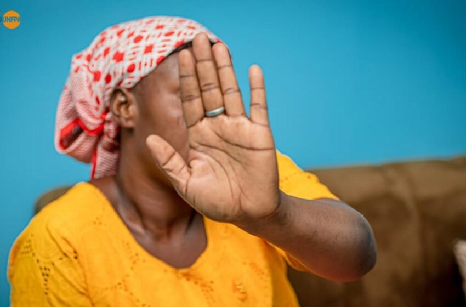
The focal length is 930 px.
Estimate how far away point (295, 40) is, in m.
1.828
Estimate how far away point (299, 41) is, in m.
1.833
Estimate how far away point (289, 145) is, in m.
1.834
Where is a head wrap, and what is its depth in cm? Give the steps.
Location: (108, 73)
Edges: (64, 152), (161, 16)
Size in pixels = √((161 − 64)² + (152 − 16)²) = 167 px
Actual size ≈ 24.0 cm
Depth = focal length × actual size / size in pixels = 930 × 24.0 / 167 = 133.7 cm
